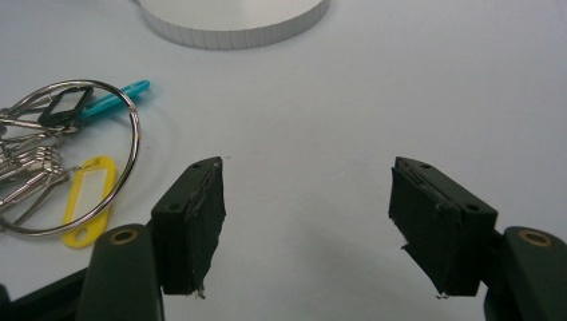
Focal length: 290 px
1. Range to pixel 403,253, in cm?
13.3 centimeters
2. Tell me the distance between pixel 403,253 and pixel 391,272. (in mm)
11 millimeters
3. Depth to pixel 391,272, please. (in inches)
5.1 inches
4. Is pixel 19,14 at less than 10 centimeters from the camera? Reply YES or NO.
NO
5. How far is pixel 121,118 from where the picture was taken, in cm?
18.0 centimeters
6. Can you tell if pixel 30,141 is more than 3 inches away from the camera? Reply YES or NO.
YES
